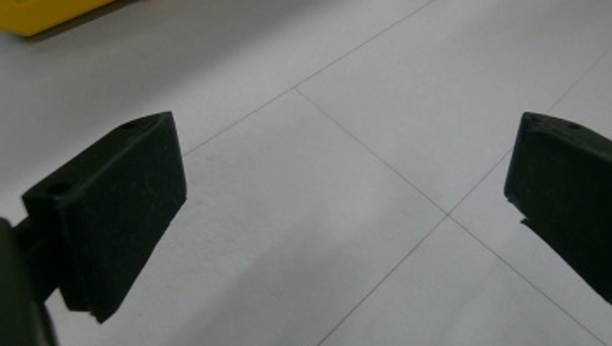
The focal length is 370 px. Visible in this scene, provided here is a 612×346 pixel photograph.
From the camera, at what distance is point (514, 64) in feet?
0.620

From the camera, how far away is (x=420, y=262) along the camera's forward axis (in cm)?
13.3

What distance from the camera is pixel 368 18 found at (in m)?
0.211

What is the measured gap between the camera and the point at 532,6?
216 mm

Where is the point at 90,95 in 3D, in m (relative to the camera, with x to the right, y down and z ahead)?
(-0.102, -0.037, 0.180)

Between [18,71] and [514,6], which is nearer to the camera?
[18,71]

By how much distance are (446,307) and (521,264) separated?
0.111 feet

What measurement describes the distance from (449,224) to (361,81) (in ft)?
0.269

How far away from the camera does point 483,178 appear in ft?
0.498

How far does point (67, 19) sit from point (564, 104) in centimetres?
25.7

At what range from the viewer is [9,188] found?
15.2 centimetres

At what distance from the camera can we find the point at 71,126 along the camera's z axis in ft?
0.557

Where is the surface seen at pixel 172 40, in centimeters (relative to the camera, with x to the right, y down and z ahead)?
(-7.2, -7.1, 20.2)

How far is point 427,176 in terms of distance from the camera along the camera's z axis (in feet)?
0.500

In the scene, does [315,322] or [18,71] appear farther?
[18,71]

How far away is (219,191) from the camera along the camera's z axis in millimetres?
150

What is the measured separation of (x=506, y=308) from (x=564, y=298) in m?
0.022

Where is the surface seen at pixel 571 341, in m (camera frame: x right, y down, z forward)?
(0.086, 0.055, 0.118)

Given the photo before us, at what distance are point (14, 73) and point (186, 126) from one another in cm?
9.8

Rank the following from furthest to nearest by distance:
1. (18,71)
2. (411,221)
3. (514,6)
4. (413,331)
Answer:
1. (514,6)
2. (18,71)
3. (411,221)
4. (413,331)

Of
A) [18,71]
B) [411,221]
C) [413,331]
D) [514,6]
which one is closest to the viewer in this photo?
[413,331]

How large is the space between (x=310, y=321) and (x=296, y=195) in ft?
0.156
